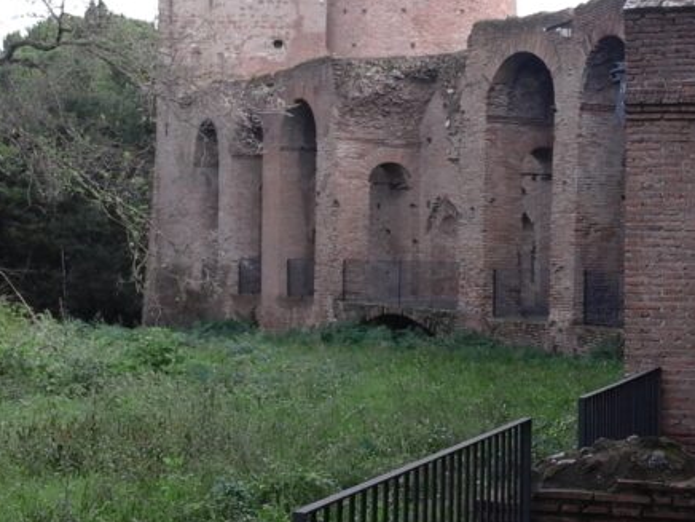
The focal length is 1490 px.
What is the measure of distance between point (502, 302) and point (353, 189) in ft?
18.4

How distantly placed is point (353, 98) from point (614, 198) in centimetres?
823

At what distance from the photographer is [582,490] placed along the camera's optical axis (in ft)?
23.8

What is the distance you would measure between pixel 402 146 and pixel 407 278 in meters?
2.84

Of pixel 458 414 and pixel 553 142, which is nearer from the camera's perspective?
pixel 458 414

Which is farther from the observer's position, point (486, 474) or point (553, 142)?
point (553, 142)

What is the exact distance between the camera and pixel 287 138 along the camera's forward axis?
33.6m

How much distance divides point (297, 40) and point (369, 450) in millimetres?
29890

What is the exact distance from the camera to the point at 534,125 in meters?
27.3

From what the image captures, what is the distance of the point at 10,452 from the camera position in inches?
468

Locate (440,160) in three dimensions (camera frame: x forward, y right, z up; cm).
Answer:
(3102, 195, 210)

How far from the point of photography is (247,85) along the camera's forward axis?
32.8 metres

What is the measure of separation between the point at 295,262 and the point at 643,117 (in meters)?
23.1

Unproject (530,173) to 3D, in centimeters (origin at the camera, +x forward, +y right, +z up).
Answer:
(2884, 355, 170)

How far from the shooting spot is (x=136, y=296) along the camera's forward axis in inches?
1706

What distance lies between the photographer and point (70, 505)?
32.1 ft

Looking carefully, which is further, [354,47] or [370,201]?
[354,47]

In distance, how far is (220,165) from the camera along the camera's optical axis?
1426 inches

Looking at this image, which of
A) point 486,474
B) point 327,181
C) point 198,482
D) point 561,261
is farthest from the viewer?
point 327,181

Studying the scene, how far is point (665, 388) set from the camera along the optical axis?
10.8 metres

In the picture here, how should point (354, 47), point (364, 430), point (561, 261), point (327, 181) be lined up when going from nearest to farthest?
point (364, 430) → point (561, 261) → point (327, 181) → point (354, 47)

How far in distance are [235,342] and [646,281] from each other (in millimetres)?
17162

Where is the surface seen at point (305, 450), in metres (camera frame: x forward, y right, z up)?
(11.93, -0.33, -1.50)
